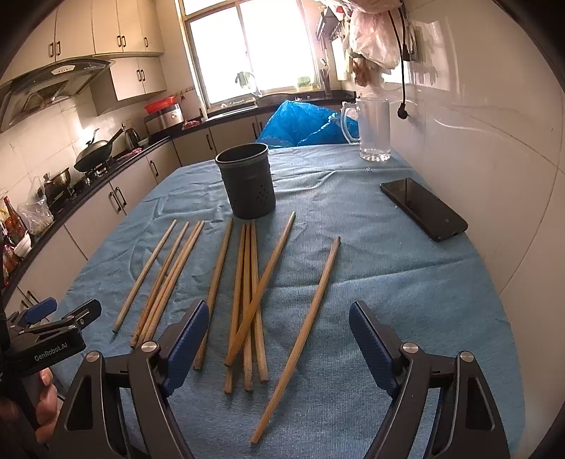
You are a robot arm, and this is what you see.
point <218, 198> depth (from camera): 42.1 centimeters
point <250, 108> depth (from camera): 139.8 centimeters
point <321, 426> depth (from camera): 11.6 centimeters
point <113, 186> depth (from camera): 94.2 centimeters
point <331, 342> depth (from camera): 17.0 centimeters
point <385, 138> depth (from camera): 41.6 centimeters
